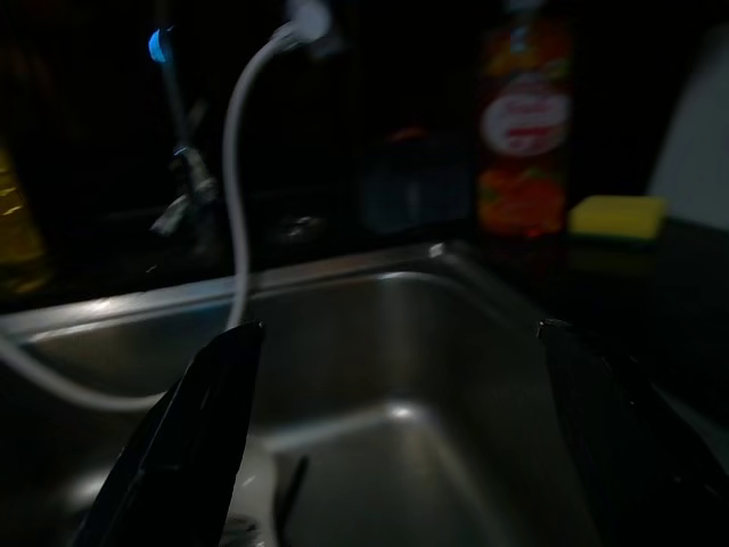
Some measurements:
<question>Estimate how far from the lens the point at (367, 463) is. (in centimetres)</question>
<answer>It's roughly 50.7 centimetres from the lens.</answer>
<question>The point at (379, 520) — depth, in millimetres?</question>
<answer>Close to 448 millimetres.</answer>
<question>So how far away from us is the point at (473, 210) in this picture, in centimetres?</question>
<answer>About 55.8 centimetres from the camera.</answer>
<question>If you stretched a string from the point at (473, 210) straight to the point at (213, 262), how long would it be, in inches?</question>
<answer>About 12.0 inches.</answer>
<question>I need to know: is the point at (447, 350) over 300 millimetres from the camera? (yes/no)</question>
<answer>yes</answer>
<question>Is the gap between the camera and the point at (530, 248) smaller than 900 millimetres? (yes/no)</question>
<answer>yes</answer>
